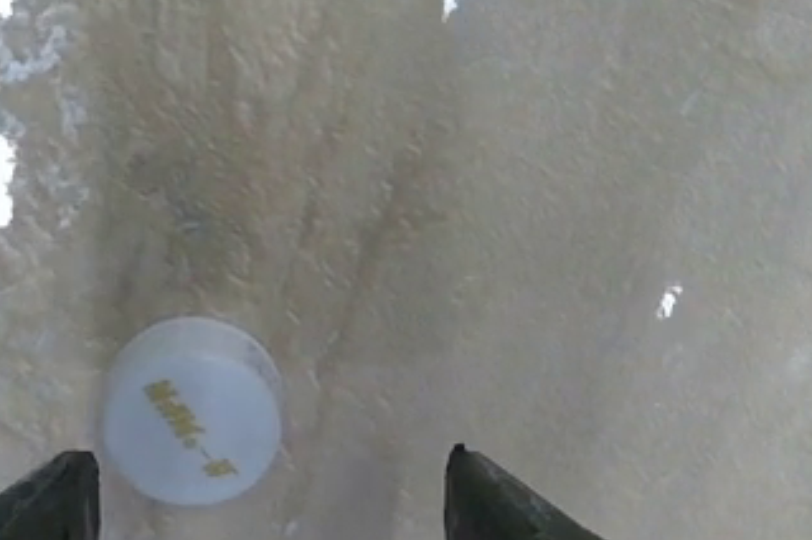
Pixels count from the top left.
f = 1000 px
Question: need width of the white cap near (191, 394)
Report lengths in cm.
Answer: 2.8

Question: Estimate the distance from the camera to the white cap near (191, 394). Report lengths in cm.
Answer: 15.8

